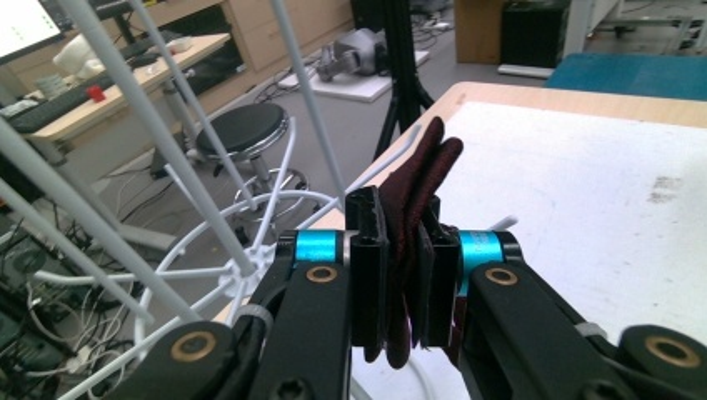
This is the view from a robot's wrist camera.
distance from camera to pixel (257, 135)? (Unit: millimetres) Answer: Roughly 1134 millimetres from the viewpoint.
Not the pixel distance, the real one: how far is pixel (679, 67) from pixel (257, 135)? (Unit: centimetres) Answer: 156.5 centimetres or so.
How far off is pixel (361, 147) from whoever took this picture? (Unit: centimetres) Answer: Estimated at 183.7 centimetres.
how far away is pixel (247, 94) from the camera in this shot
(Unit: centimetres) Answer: Maybe 272.3 centimetres.
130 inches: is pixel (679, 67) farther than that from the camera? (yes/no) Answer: No.
